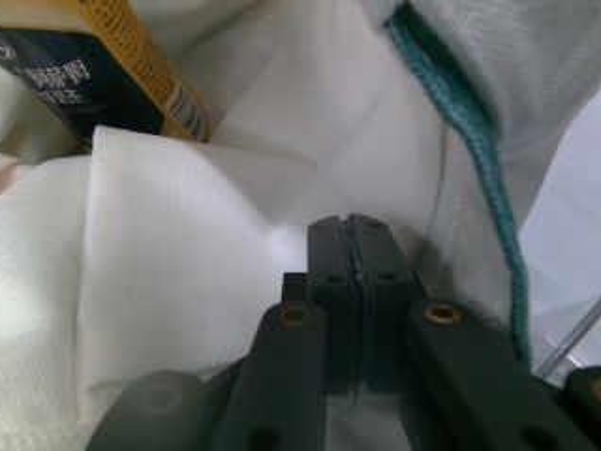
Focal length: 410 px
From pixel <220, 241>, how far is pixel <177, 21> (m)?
Somewhere around 0.134 m.
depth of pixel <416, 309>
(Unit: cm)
7.2 cm or so.
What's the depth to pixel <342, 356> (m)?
0.080 m or so.
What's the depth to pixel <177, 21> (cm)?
Close to 21.4 cm.
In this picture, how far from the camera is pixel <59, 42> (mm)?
Depth: 128 mm.
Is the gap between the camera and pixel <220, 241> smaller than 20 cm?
Yes.
